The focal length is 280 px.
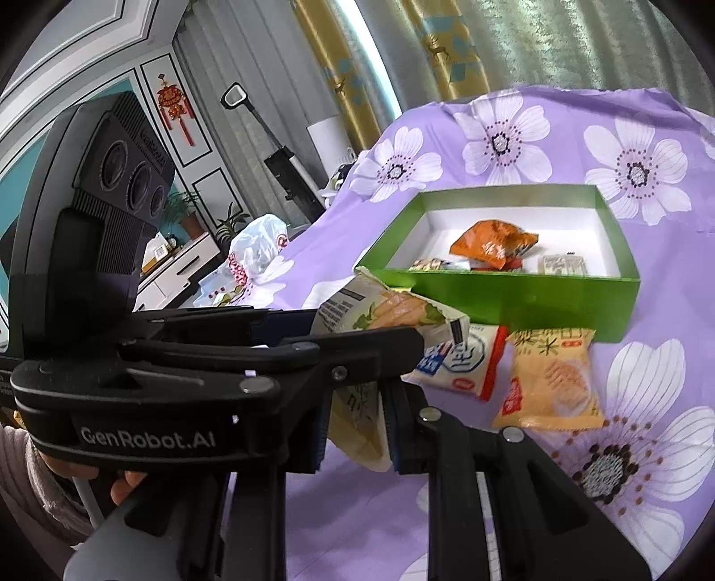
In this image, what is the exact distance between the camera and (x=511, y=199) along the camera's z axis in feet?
1.040

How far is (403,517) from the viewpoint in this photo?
13.4 cm

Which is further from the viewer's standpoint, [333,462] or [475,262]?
[475,262]

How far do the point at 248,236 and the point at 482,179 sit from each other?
2.367ft

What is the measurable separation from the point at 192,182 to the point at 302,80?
1.397 metres

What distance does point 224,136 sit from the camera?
1830 millimetres

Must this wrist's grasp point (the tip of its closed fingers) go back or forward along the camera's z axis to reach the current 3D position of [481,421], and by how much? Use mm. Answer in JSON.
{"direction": "forward", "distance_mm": 43}

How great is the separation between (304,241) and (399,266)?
29.2cm

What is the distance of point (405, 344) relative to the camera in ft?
0.306

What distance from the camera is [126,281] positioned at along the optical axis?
0.082 meters

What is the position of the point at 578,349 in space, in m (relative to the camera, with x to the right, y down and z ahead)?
(0.159, 0.042, 0.150)

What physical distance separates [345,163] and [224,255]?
139.5 cm

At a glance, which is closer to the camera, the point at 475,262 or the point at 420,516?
the point at 420,516

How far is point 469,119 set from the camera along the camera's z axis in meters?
0.454

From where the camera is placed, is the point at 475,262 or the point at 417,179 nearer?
the point at 475,262

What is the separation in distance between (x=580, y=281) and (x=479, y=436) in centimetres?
16.0

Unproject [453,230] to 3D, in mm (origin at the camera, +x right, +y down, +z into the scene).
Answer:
(145, -95, 400)

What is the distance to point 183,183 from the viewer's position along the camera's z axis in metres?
1.851

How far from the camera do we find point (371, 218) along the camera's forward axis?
1.747 feet

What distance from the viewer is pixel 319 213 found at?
4.920 feet

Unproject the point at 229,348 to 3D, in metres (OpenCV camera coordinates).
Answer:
(-0.034, 0.015, 0.066)

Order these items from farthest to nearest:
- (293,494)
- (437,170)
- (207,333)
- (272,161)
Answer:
(272,161) > (437,170) > (293,494) > (207,333)

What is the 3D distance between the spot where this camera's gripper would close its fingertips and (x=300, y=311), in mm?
40

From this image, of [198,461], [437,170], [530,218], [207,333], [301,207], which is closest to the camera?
[198,461]

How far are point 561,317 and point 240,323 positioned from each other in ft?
0.755

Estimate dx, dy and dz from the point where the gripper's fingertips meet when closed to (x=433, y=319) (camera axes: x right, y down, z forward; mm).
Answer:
(27, -26, -28)

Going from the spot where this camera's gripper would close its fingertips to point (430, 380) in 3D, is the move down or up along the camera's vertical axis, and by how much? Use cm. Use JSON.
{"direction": "down", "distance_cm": 3.6}
